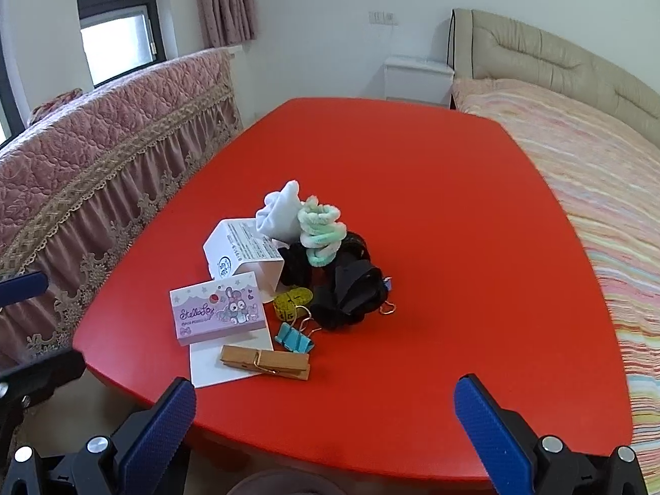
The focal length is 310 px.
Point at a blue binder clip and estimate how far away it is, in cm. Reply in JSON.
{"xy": [293, 340], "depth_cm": 21.1}
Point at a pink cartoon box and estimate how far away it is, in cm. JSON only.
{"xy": [217, 313], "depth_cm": 20.4}
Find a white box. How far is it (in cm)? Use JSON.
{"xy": [240, 254], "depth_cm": 21.5}
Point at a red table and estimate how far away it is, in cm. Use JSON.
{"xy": [449, 207], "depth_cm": 32.4}
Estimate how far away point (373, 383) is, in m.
0.197
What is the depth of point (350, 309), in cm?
20.2
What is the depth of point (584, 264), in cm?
26.0
